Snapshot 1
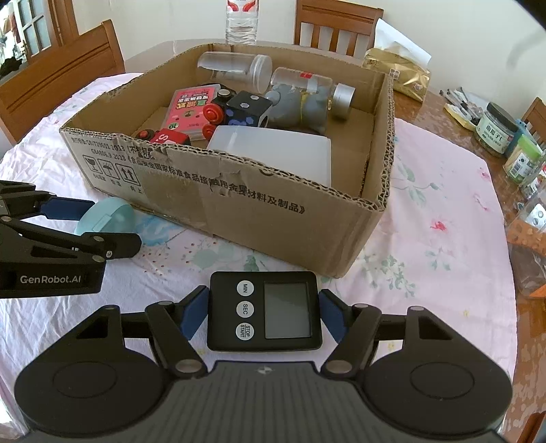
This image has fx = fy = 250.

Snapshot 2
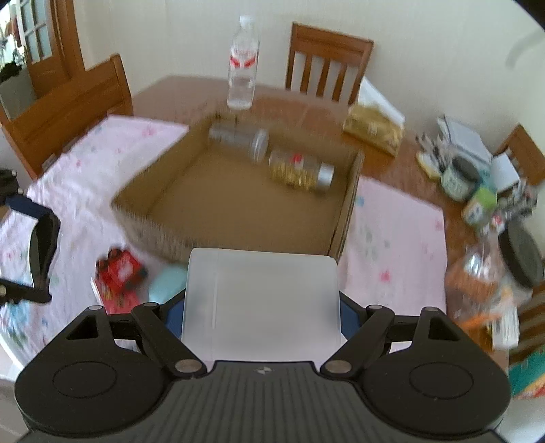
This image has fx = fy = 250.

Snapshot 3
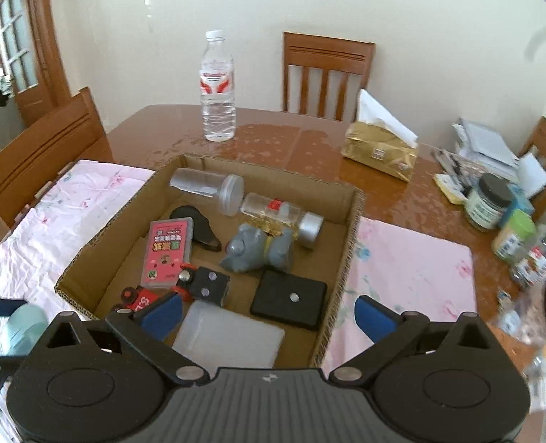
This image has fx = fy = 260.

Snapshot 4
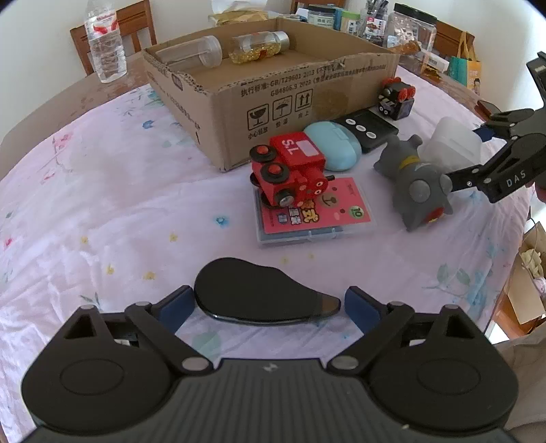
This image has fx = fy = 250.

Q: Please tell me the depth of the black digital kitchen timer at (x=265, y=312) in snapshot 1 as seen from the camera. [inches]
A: 5.2 in.
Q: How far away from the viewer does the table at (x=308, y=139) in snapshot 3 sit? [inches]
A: 20.2 in.
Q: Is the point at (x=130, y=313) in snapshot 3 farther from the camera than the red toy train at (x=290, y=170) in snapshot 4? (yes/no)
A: No.
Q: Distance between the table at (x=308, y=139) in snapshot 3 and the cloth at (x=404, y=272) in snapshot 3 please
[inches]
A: 12.8 in.
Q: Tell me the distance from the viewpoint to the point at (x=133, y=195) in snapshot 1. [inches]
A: 7.1 in.
